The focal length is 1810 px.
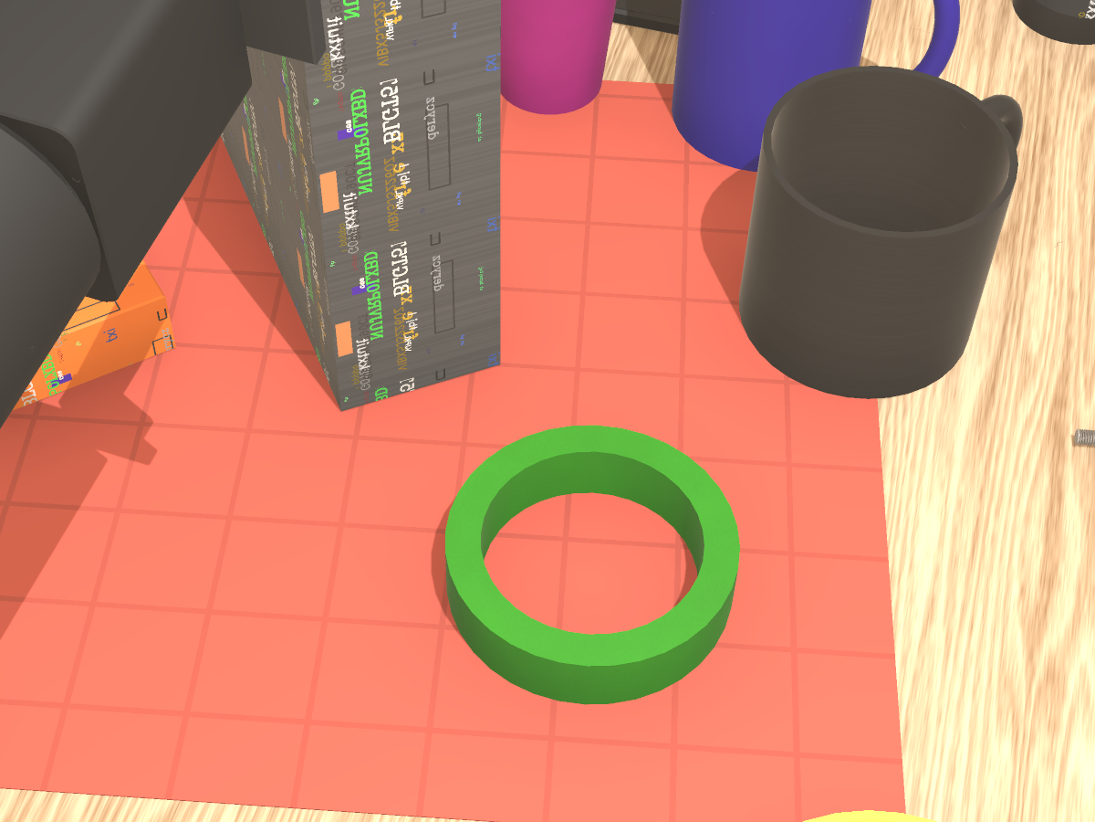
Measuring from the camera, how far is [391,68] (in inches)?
22.24

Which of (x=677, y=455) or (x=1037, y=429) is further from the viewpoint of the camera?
(x=1037, y=429)

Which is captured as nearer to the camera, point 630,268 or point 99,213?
point 99,213

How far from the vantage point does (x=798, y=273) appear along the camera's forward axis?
654 millimetres

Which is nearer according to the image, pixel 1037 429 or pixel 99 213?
pixel 99 213

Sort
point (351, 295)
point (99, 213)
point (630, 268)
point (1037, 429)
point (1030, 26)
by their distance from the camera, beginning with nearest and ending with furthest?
point (99, 213) → point (351, 295) → point (1037, 429) → point (630, 268) → point (1030, 26)

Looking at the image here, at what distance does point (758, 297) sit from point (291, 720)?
9.33 inches

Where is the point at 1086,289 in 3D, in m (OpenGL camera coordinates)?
(0.217, 0.049, -0.728)

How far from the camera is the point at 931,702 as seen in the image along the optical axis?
0.604 metres

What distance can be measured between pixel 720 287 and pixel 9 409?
43.1cm

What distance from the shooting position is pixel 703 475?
633mm

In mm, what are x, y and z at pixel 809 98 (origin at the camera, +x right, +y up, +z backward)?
(98, 117, -678)

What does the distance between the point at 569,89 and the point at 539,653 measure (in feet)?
0.952

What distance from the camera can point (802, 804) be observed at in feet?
1.899

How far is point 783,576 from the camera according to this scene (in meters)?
0.635

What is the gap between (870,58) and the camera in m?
0.818

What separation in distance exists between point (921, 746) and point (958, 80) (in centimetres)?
34.2

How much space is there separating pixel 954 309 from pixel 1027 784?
0.176m

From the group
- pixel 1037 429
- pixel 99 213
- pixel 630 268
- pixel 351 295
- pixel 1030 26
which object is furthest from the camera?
pixel 1030 26

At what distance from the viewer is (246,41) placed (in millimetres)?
386

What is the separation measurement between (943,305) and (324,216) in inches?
8.91

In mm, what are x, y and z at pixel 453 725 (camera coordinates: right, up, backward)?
(-31, -103, -594)

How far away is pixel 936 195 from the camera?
71.0 cm
